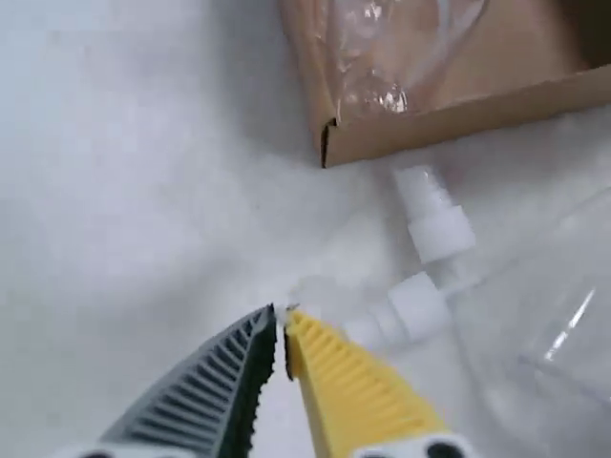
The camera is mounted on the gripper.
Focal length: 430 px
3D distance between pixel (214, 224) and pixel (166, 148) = 4.0cm
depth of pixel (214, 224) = 18.4cm
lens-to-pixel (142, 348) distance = 17.7cm
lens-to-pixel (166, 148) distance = 18.8cm
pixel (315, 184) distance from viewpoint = 18.6cm
